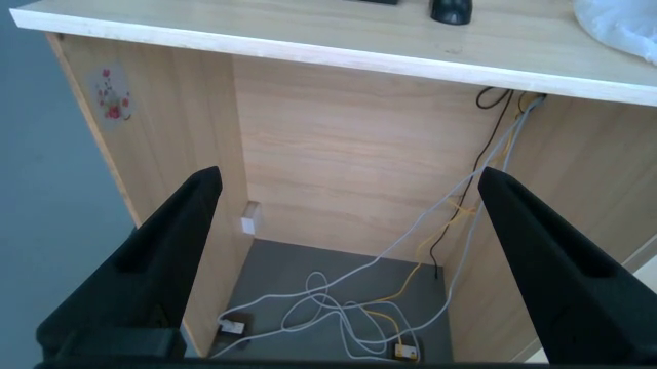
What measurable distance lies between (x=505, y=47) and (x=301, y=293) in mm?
1095

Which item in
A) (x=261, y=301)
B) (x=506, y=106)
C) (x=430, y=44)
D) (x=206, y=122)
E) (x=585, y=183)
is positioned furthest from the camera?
(x=261, y=301)

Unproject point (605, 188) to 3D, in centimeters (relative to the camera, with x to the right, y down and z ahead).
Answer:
(49.1, -0.8, 60.4)

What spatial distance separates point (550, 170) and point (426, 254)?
0.659 metres

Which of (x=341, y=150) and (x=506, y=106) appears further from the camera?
(x=341, y=150)

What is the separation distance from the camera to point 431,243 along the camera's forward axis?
50.91 inches

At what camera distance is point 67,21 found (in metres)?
0.282

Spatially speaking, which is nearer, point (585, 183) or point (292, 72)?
point (585, 183)

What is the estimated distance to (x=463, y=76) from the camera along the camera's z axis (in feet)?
0.906

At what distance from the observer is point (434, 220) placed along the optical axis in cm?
121.5

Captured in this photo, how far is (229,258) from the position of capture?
3.749ft

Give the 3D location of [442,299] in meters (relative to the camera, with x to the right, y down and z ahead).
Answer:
(0.422, 0.400, 1.261)

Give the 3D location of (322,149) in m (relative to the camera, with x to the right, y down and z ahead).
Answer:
(-0.020, -0.135, 1.065)

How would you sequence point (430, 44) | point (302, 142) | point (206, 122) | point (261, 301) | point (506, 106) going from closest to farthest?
point (430, 44) → point (206, 122) → point (506, 106) → point (302, 142) → point (261, 301)

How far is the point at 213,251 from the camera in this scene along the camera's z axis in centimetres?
99.8

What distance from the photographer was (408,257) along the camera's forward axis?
137.2 centimetres

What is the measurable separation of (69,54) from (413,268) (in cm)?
124.9

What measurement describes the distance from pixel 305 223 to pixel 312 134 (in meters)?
0.411

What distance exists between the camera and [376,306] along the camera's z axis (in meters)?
1.234

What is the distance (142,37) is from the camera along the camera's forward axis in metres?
0.282

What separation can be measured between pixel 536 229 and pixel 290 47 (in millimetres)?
232

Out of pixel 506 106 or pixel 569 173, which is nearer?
pixel 569 173

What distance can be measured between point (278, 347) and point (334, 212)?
49.6 centimetres
